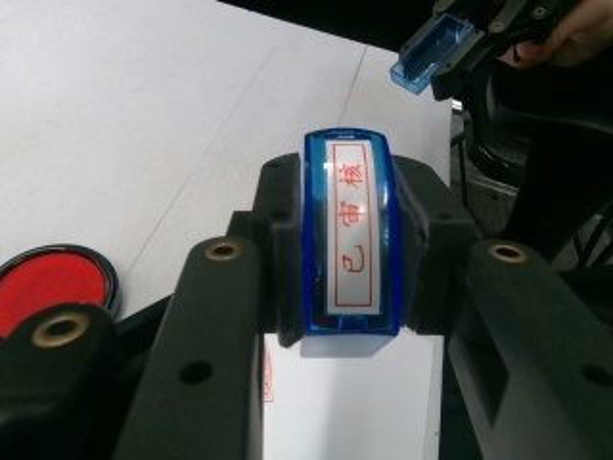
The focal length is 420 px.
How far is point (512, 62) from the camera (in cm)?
32.7
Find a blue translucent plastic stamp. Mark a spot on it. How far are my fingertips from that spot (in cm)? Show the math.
Where the fingertips would meet: at (332, 212), depth ~ 10.8 cm
Blue translucent plastic stamp: at (351, 244), depth ~ 9.3 cm
Forward = object depth - fingertip depth = 9.3 - 10.8 = -1.5 cm
Right of the fingertips ~ 0.4 cm
Down from the fingertips ~ 0.8 cm
Straight-line distance = sqrt(forward**2 + right**2 + down**2) = sqrt((-1.5)**2 + 0.4**2 + 0.8**2) = 1.7 cm
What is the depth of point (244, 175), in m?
0.32
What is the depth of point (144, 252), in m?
0.26
